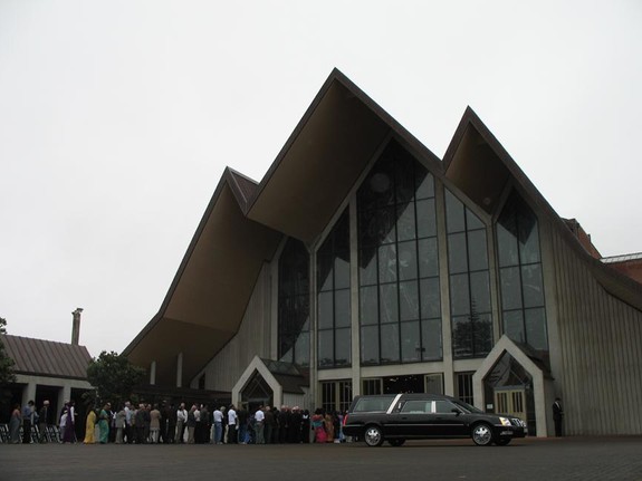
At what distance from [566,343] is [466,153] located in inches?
311

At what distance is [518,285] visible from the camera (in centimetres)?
2879

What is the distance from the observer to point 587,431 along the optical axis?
1021 inches

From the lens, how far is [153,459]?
44.8ft

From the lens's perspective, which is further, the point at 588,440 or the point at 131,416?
the point at 131,416

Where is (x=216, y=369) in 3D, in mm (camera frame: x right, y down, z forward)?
(-4992, 6159, 35186)

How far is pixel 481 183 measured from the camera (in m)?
29.4

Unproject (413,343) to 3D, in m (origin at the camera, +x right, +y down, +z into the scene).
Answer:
(3.81, 4.22, 30.45)

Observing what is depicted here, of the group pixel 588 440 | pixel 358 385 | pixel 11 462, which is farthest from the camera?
pixel 358 385

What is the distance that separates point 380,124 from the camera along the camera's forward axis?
105 feet

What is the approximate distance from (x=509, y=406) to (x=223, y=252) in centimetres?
1419

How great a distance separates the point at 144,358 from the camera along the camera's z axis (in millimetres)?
34414

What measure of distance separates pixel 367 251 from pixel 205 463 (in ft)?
68.4

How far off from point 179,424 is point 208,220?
8.82 m

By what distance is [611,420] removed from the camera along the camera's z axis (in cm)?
2569

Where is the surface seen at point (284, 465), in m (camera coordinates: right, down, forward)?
(-0.57, 3.50, 11.49)

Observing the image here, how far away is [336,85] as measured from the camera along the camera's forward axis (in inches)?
1179

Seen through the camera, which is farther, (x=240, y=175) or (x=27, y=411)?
(x=240, y=175)

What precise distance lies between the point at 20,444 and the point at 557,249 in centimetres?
2002

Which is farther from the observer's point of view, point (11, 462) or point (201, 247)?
point (201, 247)

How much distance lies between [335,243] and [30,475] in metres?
24.7

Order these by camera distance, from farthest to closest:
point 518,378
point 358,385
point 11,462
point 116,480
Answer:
point 358,385 > point 518,378 > point 11,462 > point 116,480

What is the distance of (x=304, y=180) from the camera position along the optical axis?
3189 cm
